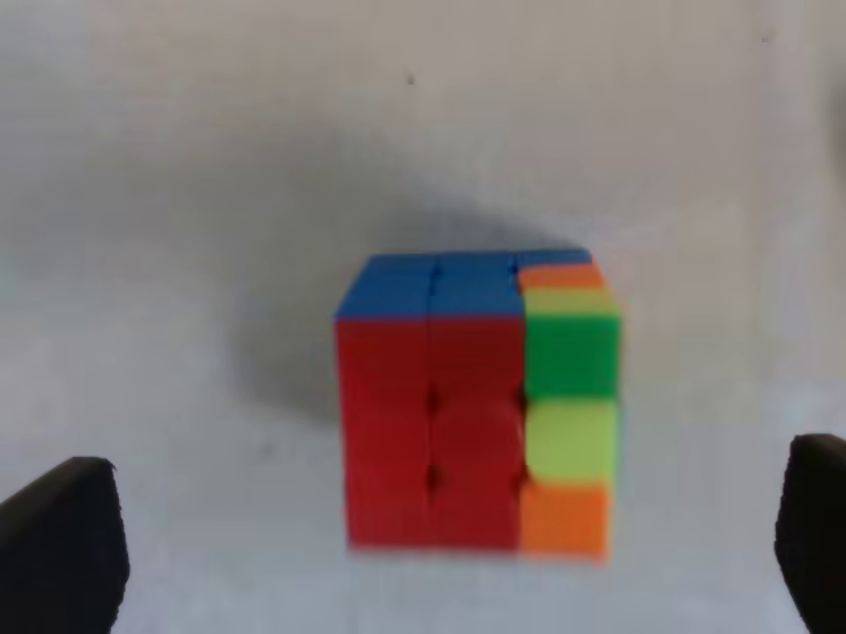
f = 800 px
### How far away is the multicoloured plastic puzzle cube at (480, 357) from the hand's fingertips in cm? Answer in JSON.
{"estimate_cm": 3.5}

